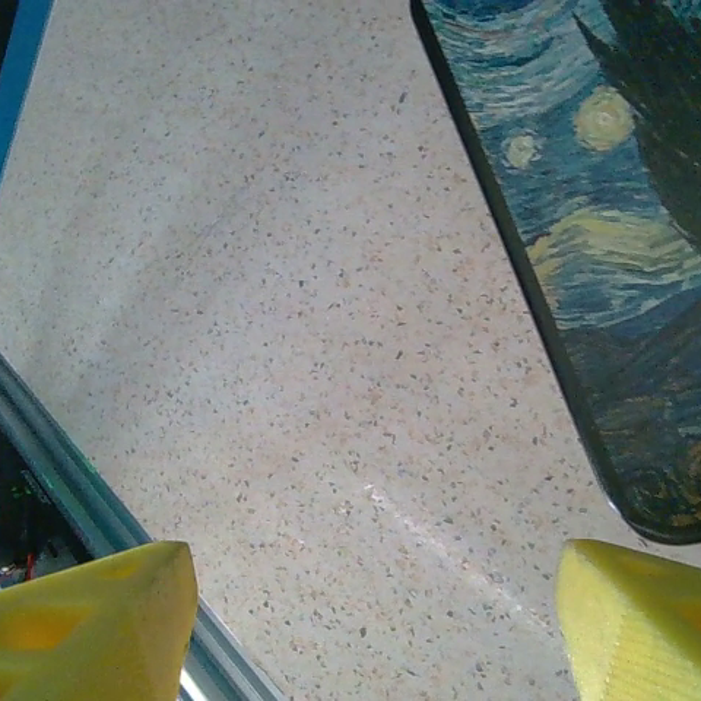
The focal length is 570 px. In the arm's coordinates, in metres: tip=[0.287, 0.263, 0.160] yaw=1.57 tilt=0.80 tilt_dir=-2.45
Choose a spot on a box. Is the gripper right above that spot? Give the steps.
Box: pixel (656, 205)
Spot straight below the gripper: (591, 485)
Offset right in the picture ≈ 0.039 m
Offset up in the picture ≈ 0.073 m
Picture right, in the arm's axes = (cos(yaw), sin(yaw)) = (cos(1.57), sin(1.57)) = (0.001, 1.000)
Picture up, in the arm's axes = (-sin(yaw), cos(yaw)) = (-1.000, 0.001)
Move = offset right × picture right + offset up × picture up = 0.039 × (0.001, 1.000) + 0.073 × (-1.000, 0.001) = (-0.073, 0.039) m
Goal = tip + move = (0.287, 0.263) + (-0.073, 0.039) = (0.214, 0.302) m
Length of the move = √((-0.073)² + 0.039²) = 0.083 m
Lined up (within 0.02 m)? 0.083 ≥ 0.02, so no
